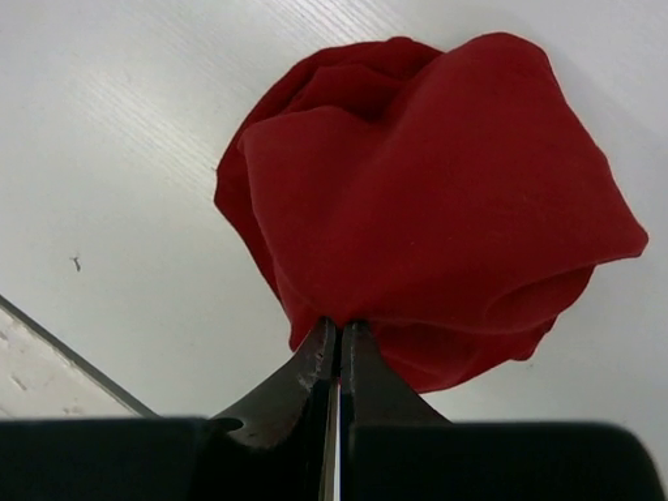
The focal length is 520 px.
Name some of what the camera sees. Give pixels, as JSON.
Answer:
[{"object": "dark red t-shirt", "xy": [425, 201]}]

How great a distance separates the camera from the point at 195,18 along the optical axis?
367 millimetres

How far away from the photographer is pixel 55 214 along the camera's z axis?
1.391ft

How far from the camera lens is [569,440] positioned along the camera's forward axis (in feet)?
0.105

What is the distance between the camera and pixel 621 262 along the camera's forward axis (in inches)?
13.71

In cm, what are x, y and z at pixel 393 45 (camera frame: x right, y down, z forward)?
(3.9, -13.4, 33.5)

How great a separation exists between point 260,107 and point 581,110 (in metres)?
0.215

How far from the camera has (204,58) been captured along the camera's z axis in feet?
1.220

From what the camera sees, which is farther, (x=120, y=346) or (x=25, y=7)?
(x=120, y=346)

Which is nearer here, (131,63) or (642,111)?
(642,111)

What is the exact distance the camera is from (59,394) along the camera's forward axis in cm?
46.4

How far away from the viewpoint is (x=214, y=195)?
15.18 inches

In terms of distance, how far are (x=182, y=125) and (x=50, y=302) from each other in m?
0.195

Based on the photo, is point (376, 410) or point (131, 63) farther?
point (131, 63)

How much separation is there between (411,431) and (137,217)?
0.411 meters

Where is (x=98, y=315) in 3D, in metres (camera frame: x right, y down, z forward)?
(-0.196, 0.054, 0.439)

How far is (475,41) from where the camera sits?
0.316m

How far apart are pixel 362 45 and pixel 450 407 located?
0.903ft
